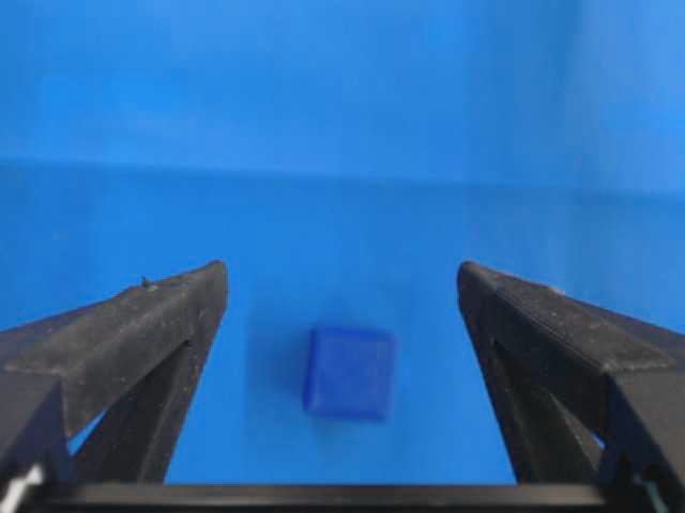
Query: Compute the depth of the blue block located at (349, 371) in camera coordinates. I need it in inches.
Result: 12.2 inches
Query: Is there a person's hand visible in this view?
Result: No, there isn't a hand in view.
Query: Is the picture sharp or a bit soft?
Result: The picture looks rather soft and blurry, especially away from the gripper.
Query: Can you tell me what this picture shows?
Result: It shows two dark gripper fingers reaching over a bright blue surface, with a darker blue square-looking block between them.
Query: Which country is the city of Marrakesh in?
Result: Marrakesh is in Morocco.
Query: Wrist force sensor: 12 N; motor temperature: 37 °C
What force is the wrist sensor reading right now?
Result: The wrist force sensor reads 12 N.
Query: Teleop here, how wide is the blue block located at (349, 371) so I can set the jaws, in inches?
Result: 1.7 inches
